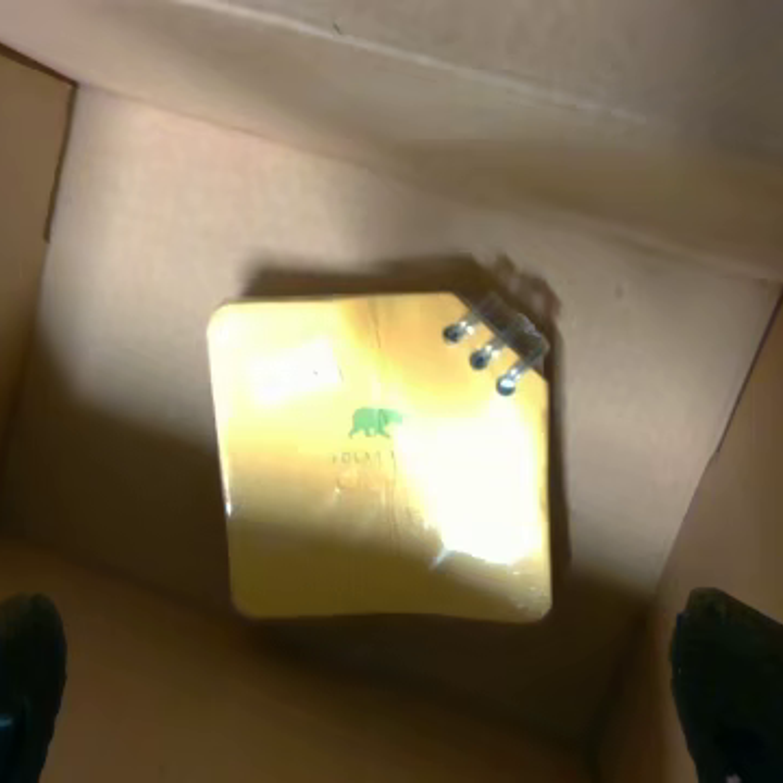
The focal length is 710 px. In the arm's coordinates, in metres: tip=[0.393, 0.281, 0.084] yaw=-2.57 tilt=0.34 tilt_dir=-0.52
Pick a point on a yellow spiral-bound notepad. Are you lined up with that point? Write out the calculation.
Yellow spiral-bound notepad: at (379, 438)
Going straight down, the gripper lands at: (413, 491)
Gap right in the picture ≈ -0.009 m
Gap up in the picture ≈ 0.013 m
Picture right, in the arm's axes = (cos(yaw), sin(yaw)) = (cos(-2.57), sin(-2.57)) = (-0.841, -0.541)
Picture up, in the arm's axes = (-sin(yaw), cos(yaw)) = (0.541, -0.841)
Move = gap right · picture right + gap up · picture up = -0.009 · (-0.841, -0.541) + 0.013 · (0.541, -0.841) = (0.015, -0.006) m
New position = tip + move = (0.393, 0.281) + (0.015, -0.006) = (0.408, 0.275) m
Length of the move = √(0.015² + (-0.006)²) = 0.016 m
Lined up (within 0.02 m)? 0.016 < 0.02, so yes
